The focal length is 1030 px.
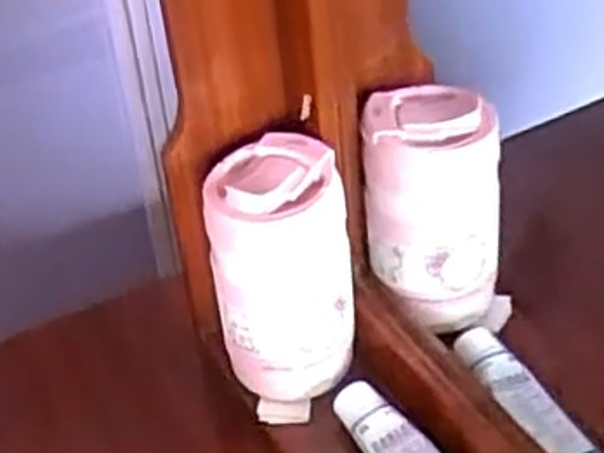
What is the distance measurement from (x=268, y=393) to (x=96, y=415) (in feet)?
0.361

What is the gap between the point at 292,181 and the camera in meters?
0.574

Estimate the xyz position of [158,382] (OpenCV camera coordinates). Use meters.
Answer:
(-0.093, 0.101, 0.660)

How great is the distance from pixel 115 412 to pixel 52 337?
85 mm

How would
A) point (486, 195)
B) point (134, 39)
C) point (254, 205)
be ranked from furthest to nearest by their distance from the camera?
point (134, 39), point (486, 195), point (254, 205)

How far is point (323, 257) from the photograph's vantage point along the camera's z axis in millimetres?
589

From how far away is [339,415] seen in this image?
2.069 ft

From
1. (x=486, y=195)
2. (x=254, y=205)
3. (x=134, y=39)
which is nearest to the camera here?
(x=254, y=205)

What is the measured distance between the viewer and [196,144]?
622 mm

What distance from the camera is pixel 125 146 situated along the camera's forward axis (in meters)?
0.920

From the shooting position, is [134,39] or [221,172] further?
[134,39]

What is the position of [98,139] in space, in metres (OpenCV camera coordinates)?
(-0.180, -0.077, 0.906)

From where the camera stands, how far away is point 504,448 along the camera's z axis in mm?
576

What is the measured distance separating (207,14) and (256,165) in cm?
43.7

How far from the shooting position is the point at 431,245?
0.630m

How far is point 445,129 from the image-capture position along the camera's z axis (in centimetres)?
60.7

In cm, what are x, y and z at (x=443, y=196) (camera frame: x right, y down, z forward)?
(8.3, -1.7, 61.2)

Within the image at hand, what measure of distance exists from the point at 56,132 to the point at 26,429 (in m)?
0.328

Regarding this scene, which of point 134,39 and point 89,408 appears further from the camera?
point 134,39

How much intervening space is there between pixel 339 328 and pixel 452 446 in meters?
0.096

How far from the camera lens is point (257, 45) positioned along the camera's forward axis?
1.043 m

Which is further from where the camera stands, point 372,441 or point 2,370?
point 2,370

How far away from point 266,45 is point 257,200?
51.0cm
